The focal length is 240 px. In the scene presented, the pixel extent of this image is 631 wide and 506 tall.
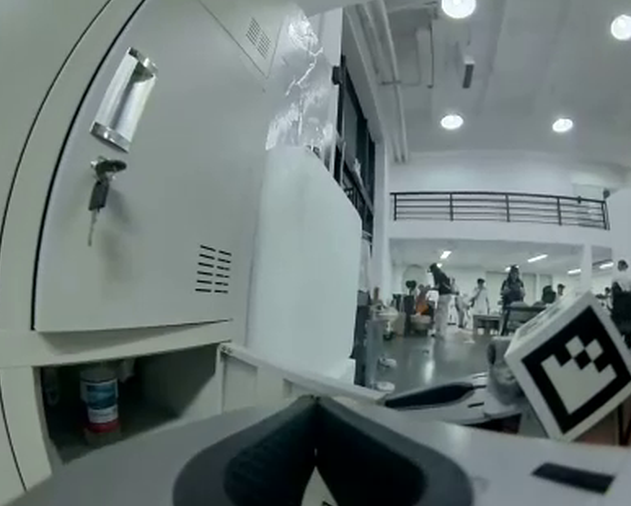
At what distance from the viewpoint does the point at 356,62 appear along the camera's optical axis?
3.687 metres

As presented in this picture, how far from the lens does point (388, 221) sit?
19.566 ft

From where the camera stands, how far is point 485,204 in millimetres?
5094

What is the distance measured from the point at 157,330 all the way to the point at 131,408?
0.351 metres

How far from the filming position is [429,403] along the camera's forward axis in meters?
0.190

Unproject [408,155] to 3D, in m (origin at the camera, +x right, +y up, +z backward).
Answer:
(2.352, 2.504, -6.001)

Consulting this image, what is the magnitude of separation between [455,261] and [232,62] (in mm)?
6033

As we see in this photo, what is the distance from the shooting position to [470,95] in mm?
4225

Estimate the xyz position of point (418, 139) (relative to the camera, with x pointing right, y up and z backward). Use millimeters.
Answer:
(2536, 2859, -5749)

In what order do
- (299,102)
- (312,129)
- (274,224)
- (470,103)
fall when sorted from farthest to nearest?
(470,103)
(312,129)
(299,102)
(274,224)

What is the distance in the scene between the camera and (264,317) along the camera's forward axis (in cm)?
42.3

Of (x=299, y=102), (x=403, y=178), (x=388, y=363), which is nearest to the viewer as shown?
(x=299, y=102)

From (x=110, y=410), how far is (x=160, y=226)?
0.326 metres

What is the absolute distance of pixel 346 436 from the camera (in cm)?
7.8

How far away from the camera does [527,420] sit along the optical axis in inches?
3.94

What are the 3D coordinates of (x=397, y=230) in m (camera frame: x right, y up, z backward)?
(1.972, 0.552, -5.892)

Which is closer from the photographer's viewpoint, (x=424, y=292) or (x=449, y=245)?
(x=424, y=292)

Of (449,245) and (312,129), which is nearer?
(312,129)

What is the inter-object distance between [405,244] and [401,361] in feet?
12.513

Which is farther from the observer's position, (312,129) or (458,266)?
(458,266)

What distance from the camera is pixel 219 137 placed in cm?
33.0

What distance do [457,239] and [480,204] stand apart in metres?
0.978

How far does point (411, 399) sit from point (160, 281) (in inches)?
10.95
